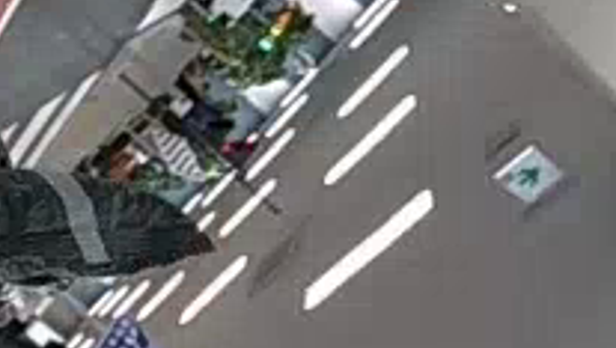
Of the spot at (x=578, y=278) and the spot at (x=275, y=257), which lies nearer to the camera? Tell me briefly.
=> The spot at (x=578, y=278) is closest.
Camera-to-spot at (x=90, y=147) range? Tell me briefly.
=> It's 7.39 m away.
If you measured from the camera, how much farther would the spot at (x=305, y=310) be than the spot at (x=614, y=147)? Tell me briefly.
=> 1.52 m, approximately.
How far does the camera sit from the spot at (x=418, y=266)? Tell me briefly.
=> I'd say 3.94 m.
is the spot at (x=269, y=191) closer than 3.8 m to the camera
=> Nope.
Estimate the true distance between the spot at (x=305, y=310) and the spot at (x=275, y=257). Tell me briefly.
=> It comes to 1.45 m.
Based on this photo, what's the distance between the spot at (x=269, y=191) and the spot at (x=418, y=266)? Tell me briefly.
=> Best guess: 4.01 m.
